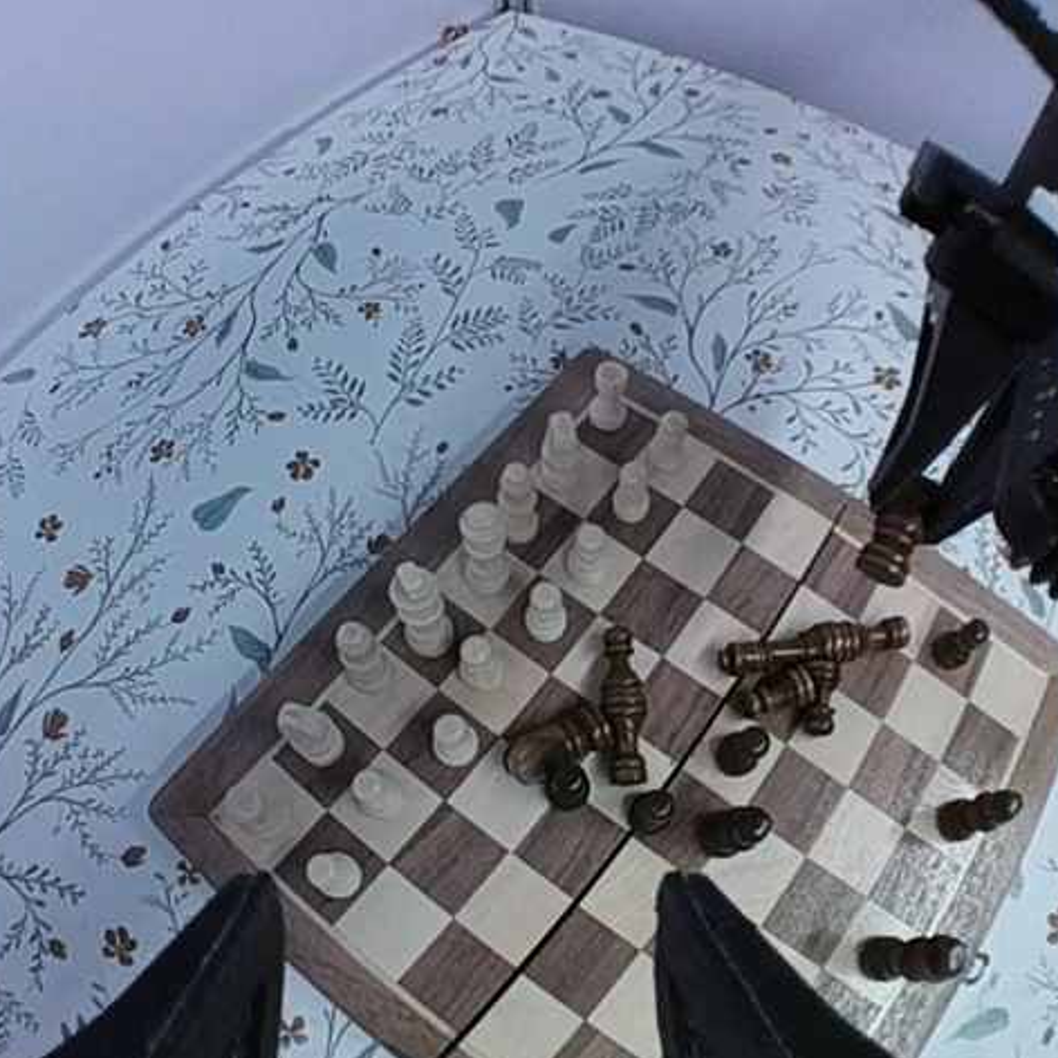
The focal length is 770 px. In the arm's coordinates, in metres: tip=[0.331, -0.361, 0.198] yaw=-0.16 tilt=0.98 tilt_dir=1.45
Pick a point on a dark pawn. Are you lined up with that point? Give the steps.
Dark pawn: at (962, 817)
Where the gripper would land if lowered straight down: (497, 924)
Gap right in the image ≈ 0.170 m
Gap up in the image ≈ 0.019 m
Image right, in the arm's axes = (cos(yaw), sin(yaw)) = (cos(-0.16), sin(-0.16)) = (0.987, -0.159)
Image up, in the arm's axes = (-sin(yaw), cos(yaw)) = (0.159, 0.987)
Move = gap right × image right + gap up × image up = 0.170 × (0.987, -0.159) + 0.019 × (0.159, 0.987) = (0.171, -0.008) m
Target = tip + move = (0.331, -0.361) + (0.171, -0.008) = (0.502, -0.369) m
Length of the move = √(0.171² + (-0.008)²) = 0.171 m
Lined up (within 0.02 m)? 0.171 ≥ 0.02, so no
